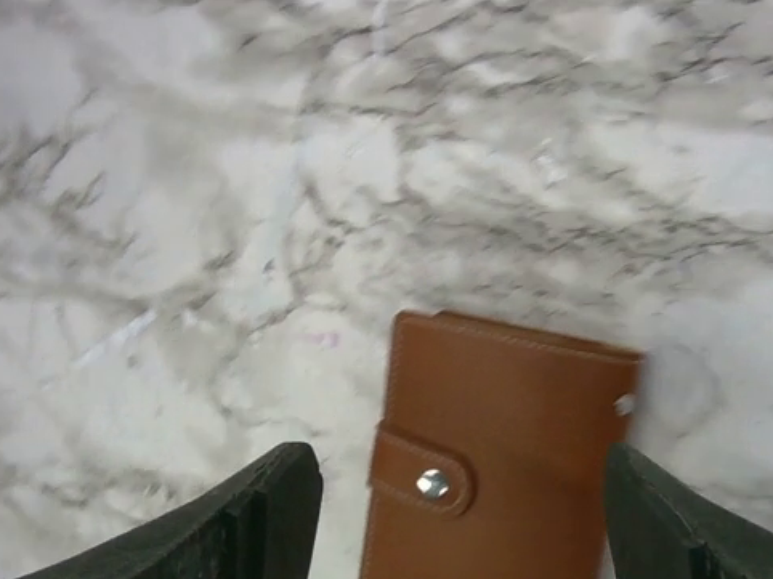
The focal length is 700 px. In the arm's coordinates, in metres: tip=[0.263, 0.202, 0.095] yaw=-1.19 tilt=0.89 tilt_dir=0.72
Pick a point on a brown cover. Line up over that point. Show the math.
Brown cover: pixel (509, 401)
Going straight down, the gripper lands at: (549, 421)
Error right in the image ≈ -0.013 m
Error up in the image ≈ 0.006 m
Image right, in the arm's axes = (cos(yaw), sin(yaw)) = (cos(-1.19), sin(-1.19)) = (0.372, -0.928)
Image up, in the arm's axes = (-sin(yaw), cos(yaw)) = (0.928, 0.372)
Move = error right × image right + error up × image up = -0.013 × (0.372, -0.928) + 0.006 × (0.928, 0.372) = (0.001, 0.014) m
Target = tip + move = (0.263, 0.202) + (0.001, 0.014) = (0.264, 0.216) m
Distance to move = √(0.001² + 0.014²) = 0.014 m
Lined up already (within 0.02 m)? 0.014 < 0.02, so yes
